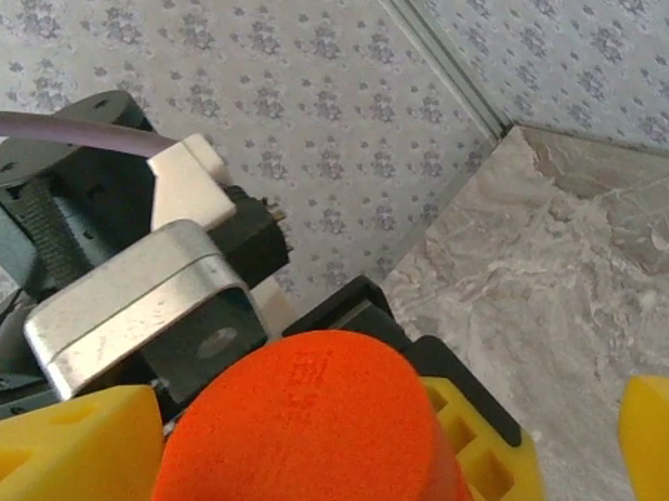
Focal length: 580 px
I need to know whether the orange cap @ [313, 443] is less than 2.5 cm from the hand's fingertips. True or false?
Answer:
true
